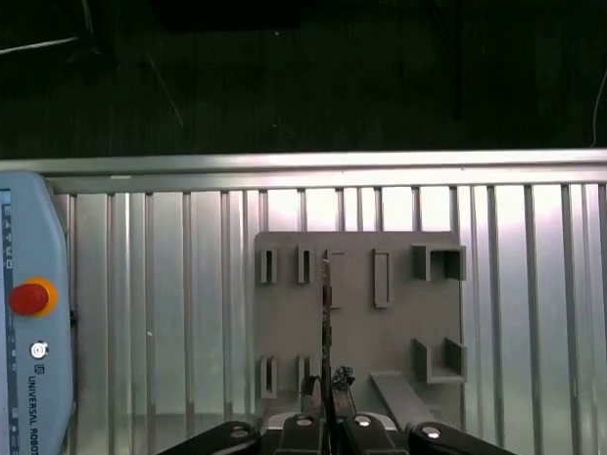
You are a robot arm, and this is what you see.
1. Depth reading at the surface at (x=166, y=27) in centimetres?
Approx. 119 cm
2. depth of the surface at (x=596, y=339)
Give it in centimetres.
Approx. 40 cm
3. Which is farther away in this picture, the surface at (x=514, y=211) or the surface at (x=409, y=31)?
The surface at (x=409, y=31)
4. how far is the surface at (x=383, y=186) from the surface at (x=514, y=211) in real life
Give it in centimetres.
Approx. 14 cm
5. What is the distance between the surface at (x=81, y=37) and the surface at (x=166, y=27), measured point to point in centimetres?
Approx. 25 cm
